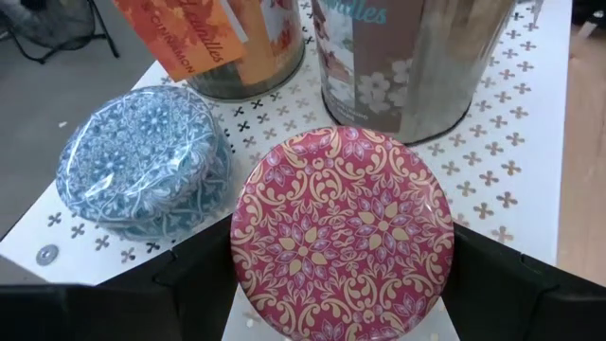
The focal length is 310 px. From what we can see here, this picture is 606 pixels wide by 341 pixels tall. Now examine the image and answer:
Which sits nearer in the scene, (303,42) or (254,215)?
(254,215)

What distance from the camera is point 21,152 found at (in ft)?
5.007

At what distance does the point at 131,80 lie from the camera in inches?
66.84

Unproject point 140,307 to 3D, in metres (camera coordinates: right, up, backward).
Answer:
(-0.027, -0.022, -0.050)

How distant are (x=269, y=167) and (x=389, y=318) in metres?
0.052

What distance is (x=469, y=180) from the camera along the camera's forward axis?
134 mm

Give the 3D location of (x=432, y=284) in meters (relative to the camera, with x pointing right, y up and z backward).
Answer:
(0.034, -0.030, -0.082)

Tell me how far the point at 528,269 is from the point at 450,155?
82 millimetres

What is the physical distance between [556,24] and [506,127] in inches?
3.27

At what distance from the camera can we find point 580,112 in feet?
1.052

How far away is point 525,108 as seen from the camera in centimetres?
14.8

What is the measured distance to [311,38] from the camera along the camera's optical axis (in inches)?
7.66

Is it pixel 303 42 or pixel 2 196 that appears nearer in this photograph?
pixel 303 42

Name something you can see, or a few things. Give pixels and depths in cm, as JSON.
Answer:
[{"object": "pink patterned tin", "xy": [344, 225], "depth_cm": 8.3}, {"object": "blue patterned tin", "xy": [142, 163], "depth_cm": 10.9}]

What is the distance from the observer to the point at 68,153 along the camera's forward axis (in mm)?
115

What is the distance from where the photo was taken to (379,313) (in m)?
0.083

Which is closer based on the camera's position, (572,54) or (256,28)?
(256,28)

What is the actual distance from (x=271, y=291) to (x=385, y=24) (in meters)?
0.086
